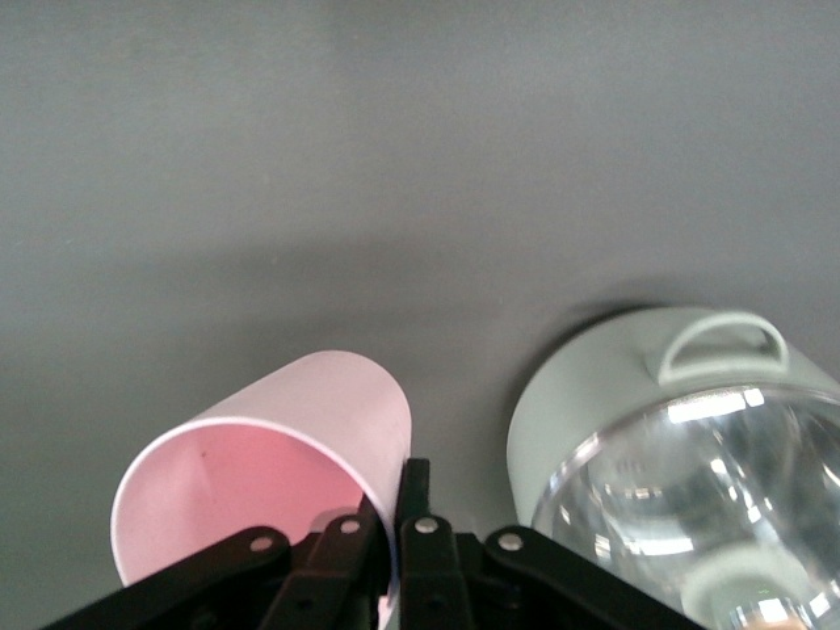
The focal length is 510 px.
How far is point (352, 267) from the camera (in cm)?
39.3
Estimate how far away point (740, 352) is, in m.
0.296
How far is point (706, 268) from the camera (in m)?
0.383
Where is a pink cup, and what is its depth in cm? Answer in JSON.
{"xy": [286, 453], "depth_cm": 18.9}
